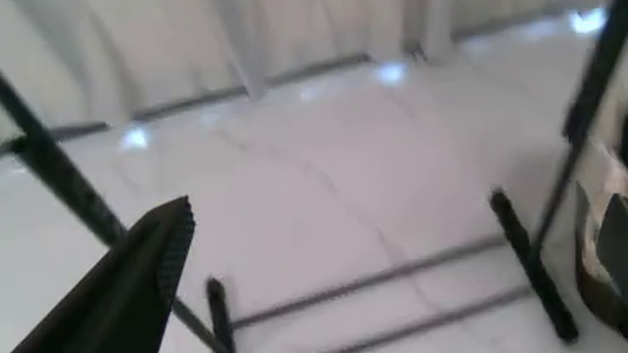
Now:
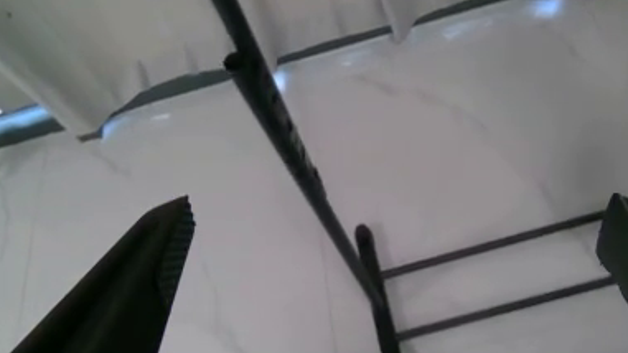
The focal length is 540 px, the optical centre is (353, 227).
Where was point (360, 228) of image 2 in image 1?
[210, 282]
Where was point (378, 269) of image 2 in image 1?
[227, 321]
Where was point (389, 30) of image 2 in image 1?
[245, 90]
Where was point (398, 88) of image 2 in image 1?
[253, 144]
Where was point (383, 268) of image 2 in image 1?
[232, 319]
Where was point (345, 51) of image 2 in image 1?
[204, 109]
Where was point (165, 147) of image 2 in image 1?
[16, 202]
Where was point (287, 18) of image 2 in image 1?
[144, 77]
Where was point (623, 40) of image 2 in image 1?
[454, 104]
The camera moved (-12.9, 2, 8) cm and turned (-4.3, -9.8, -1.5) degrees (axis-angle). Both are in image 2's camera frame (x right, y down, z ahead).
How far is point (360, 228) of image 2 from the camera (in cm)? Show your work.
Match in image 1: (210, 282)
Lens distortion: small
Without the rotation = (210, 282) rotated by (4.3, 9.8, 1.5) degrees = (305, 238)
Disparity in x = 305 - 360 = -55 px
Pixels from centre = 305 - 353 = -48 px
Depth = (focal length × move right - pixels from centre × move ahead) / disparity = (540 × (-12.9) - (-48) × 8) / (-55) = (-6966 - (-384)) / (-55) = -6582 / (-55) = 119.7 cm
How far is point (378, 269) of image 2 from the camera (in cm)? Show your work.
Match in image 1: (227, 321)
Lens distortion: small
Without the rotation = (227, 321) rotated by (4.3, 9.8, 1.5) degrees = (321, 276)
Disparity in x = 321 - 378 = -57 px
Pixels from centre = 321 - 353 = -32 px
Depth = (focal length × move right - pixels from centre × move ahead) / disparity = (540 × (-12.9) - (-32) × 8) / (-57) = (-6966 - (-256)) / (-57) = -6710 / (-57) = 117.7 cm
